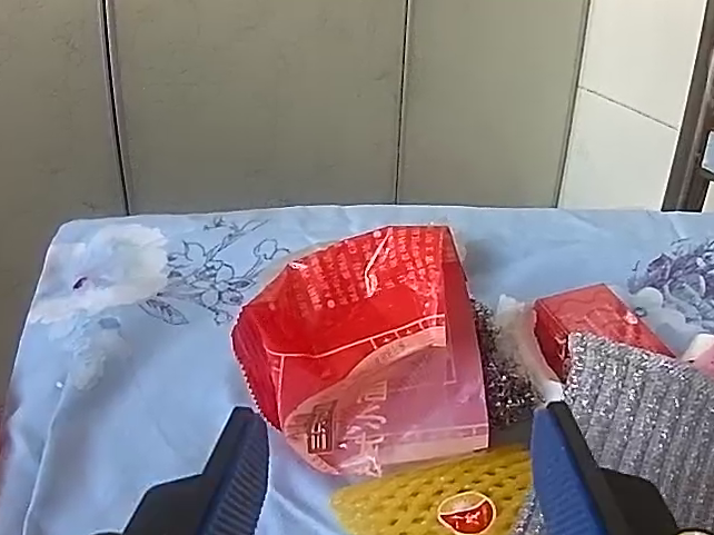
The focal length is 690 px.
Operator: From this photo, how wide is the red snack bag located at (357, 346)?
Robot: 78 mm
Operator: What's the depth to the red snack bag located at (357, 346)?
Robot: Depth: 219 mm.
